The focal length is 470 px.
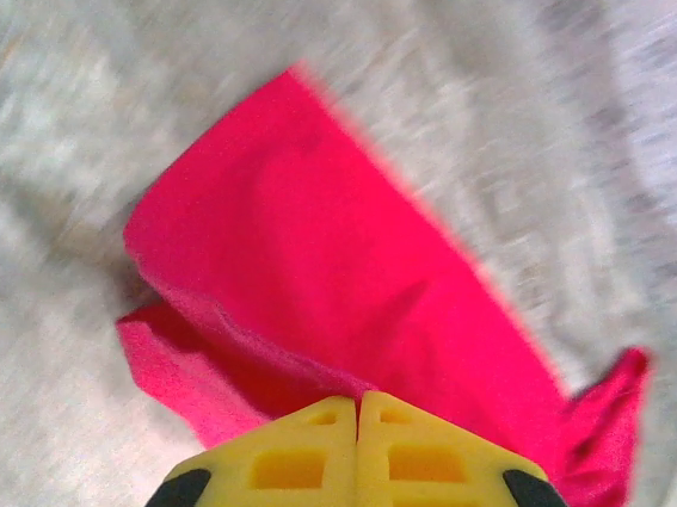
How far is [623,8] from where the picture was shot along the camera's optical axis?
357 millimetres

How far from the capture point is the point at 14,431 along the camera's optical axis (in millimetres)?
244

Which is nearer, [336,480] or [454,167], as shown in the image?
[336,480]

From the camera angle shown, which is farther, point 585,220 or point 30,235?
point 585,220

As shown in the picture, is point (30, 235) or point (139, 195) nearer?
point (30, 235)

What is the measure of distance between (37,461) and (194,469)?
9.71 inches

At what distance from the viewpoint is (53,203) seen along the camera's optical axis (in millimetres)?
241

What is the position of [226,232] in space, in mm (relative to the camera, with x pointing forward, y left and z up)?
(289, 69, 13)

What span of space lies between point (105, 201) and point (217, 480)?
0.228 metres

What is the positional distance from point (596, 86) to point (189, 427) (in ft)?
1.453

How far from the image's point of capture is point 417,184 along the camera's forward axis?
36.4cm

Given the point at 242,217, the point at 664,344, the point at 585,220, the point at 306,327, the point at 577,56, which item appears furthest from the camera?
the point at 664,344

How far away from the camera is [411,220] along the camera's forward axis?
1.188 feet

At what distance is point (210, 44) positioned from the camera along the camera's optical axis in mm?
272

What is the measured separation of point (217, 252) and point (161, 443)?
11.9 centimetres

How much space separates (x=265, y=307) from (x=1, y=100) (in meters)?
0.177

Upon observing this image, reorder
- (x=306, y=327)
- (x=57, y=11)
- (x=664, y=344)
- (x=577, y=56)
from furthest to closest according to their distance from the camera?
(x=664, y=344) → (x=577, y=56) → (x=306, y=327) → (x=57, y=11)

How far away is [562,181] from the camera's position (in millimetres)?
461

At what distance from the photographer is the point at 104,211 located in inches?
9.98

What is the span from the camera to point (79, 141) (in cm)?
24.4

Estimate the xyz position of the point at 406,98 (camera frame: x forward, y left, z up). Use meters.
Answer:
(0.349, -0.051, 0.117)

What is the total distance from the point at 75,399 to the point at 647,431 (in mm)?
687

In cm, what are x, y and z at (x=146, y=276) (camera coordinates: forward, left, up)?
(26.2, 10.7, -1.3)
